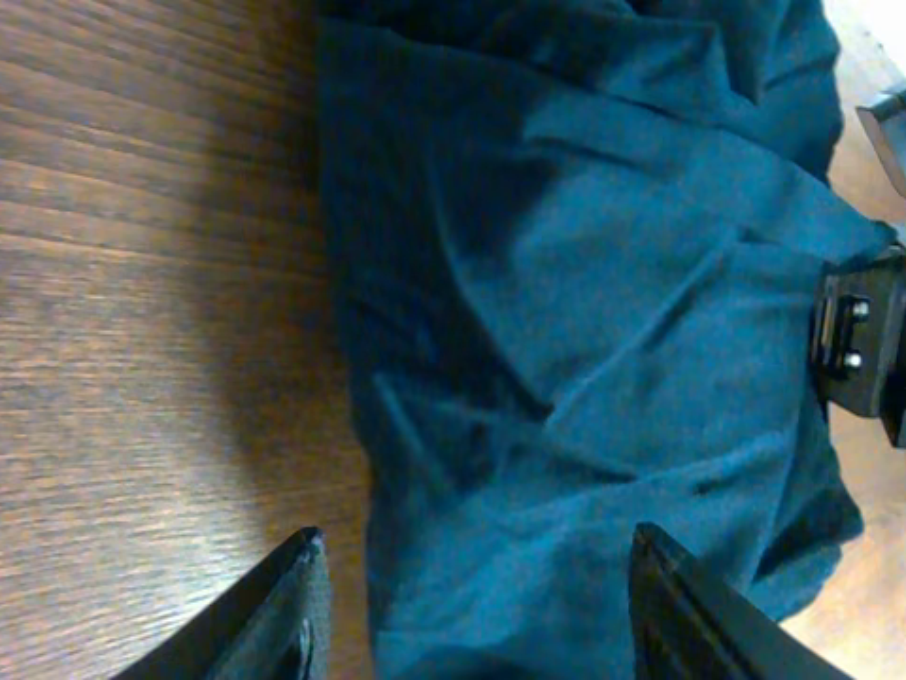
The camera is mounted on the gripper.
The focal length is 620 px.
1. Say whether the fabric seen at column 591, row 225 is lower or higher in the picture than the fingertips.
Higher
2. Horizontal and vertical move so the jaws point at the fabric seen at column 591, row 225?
Right 25 millimeters, up 35 millimeters
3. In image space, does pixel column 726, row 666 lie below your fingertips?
Yes
